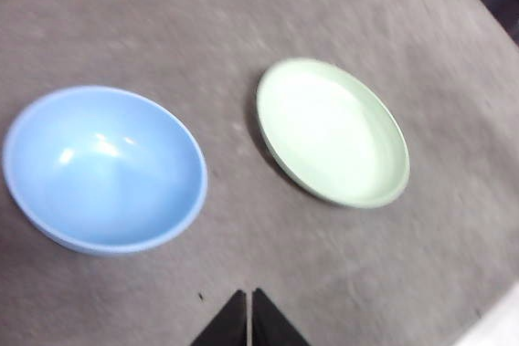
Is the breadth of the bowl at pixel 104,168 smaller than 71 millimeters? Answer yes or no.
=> no
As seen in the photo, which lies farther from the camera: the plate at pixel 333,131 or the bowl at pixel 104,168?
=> plate
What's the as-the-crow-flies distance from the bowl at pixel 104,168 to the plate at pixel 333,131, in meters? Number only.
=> 0.277
